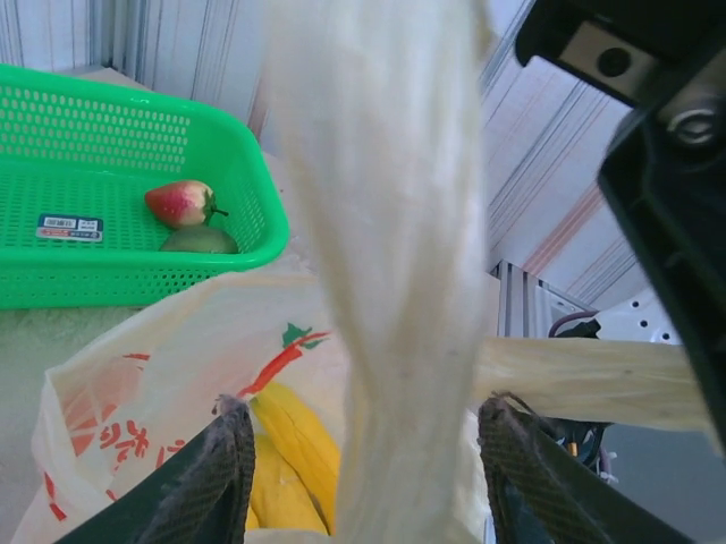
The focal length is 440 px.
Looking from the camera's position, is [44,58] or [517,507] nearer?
[517,507]

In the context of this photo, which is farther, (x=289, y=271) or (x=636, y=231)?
(x=289, y=271)

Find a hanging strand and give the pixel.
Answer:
(386, 227)

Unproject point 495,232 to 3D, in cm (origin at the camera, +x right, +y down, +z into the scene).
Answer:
(22.4, -5.9, 72.4)

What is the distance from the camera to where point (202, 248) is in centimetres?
41.2

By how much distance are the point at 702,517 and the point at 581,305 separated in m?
0.321

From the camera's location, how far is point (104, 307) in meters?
0.396

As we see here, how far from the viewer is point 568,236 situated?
69.3 centimetres

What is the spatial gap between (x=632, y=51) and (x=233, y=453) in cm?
10.8

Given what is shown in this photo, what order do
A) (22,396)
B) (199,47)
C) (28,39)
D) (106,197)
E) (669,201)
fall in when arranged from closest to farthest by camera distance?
(669,201) → (22,396) → (106,197) → (28,39) → (199,47)

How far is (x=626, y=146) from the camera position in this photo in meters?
0.076

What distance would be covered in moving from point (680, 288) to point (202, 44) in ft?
2.548

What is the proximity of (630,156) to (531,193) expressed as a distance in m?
0.643

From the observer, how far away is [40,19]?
594 millimetres

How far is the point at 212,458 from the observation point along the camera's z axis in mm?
76

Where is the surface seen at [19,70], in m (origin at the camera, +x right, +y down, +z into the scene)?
(-0.330, -0.193, 0.426)

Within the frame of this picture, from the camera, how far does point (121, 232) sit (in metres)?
0.461

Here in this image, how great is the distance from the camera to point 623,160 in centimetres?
7.7
